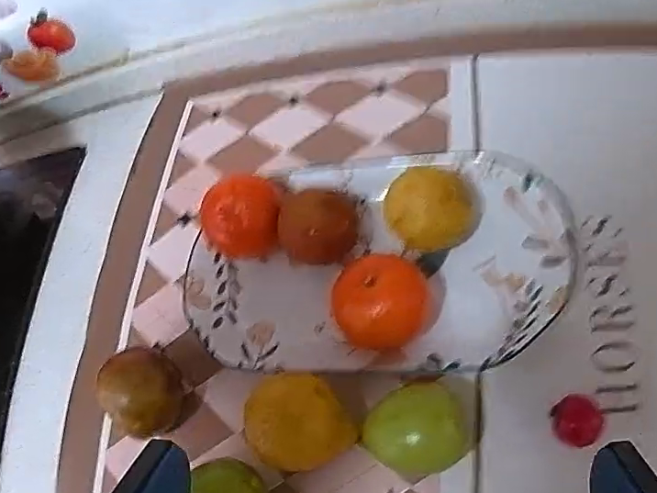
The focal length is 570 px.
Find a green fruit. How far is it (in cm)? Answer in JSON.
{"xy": [415, 430], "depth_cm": 31.2}
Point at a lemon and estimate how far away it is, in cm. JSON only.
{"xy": [429, 202], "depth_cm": 35.4}
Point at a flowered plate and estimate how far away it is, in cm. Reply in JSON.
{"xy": [501, 285], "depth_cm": 37.2}
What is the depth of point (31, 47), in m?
0.502
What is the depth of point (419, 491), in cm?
33.7
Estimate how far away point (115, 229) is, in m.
0.492
